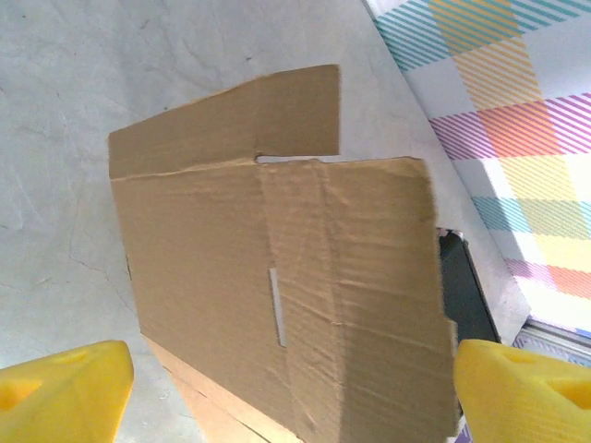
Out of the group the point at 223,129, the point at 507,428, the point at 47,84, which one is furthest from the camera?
the point at 47,84

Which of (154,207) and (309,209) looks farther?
(154,207)

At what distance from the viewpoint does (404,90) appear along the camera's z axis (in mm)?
542

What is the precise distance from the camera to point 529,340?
0.845 metres

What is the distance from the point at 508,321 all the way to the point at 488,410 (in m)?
0.827

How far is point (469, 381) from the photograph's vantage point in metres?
0.087

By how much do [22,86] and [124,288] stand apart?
0.690 feet

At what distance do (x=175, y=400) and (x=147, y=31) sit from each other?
16.02 inches

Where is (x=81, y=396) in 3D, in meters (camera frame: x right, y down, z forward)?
(-0.042, 0.035, 0.072)

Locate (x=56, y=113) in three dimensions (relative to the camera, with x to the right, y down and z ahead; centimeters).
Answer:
(-21.7, -10.2, 33.3)

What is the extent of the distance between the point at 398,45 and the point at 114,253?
459 mm

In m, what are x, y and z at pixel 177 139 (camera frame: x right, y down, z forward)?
(-0.063, -0.046, 0.202)

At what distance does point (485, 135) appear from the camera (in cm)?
53.0

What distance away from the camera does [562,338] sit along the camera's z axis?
791 millimetres

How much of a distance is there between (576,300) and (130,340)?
78.0 cm

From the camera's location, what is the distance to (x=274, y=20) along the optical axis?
1.402ft

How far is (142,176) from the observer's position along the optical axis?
0.817 feet

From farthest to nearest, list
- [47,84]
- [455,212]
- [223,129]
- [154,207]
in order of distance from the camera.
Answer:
[455,212]
[47,84]
[154,207]
[223,129]

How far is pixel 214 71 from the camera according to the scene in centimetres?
40.1

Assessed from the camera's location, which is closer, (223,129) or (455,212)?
(223,129)

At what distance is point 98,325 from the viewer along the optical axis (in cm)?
37.3

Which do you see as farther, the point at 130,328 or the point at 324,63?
the point at 324,63

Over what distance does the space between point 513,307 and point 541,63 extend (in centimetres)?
55.5
